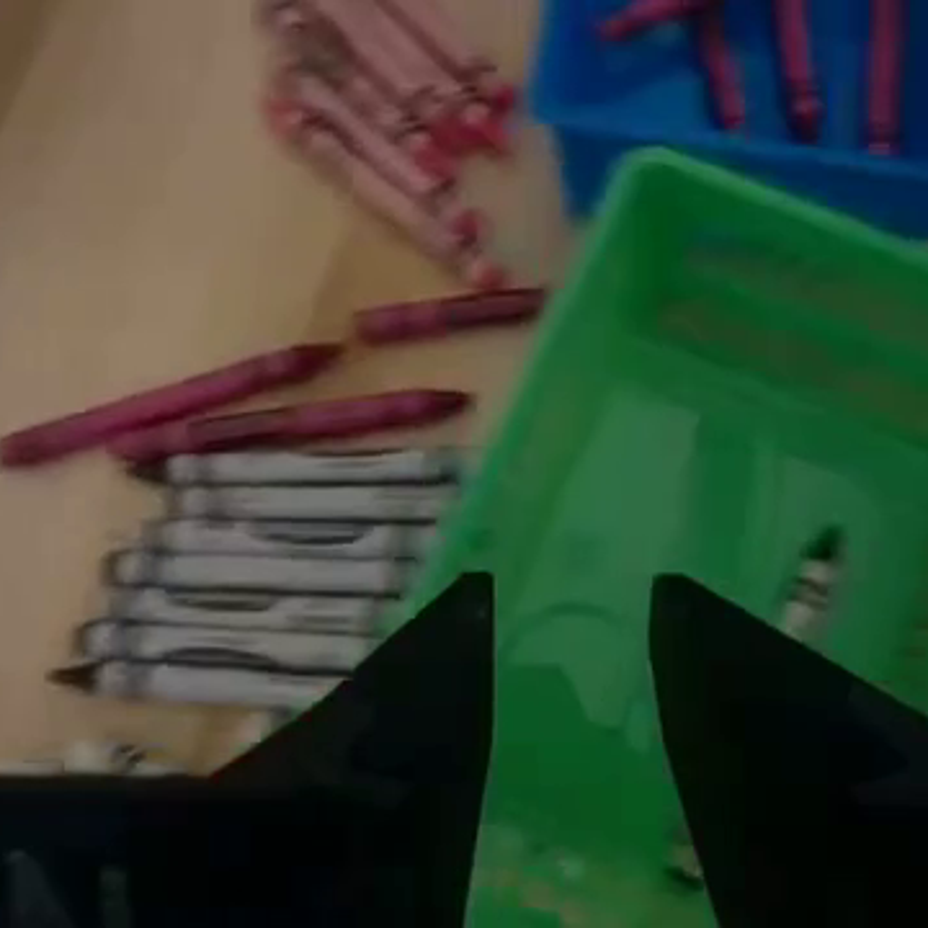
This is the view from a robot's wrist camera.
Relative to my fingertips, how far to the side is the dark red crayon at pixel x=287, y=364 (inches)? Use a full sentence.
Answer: The left/right gap between the gripper fingers and the dark red crayon at pixel x=287, y=364 measures 2.6 inches left.
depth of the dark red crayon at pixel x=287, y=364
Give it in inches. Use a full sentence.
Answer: Relative to the camera, the dark red crayon at pixel x=287, y=364 sits at a depth of 8.5 inches.
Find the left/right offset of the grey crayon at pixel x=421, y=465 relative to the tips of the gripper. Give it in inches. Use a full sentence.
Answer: The off-center distance of the grey crayon at pixel x=421, y=465 from the gripper centerline is 1.2 inches left.
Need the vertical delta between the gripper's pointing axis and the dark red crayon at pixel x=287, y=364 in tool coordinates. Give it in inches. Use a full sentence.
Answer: Viewed through the wrist-mounted camera, the dark red crayon at pixel x=287, y=364 is displaced vertically from the gripper's boresight by 0.3 inches up.
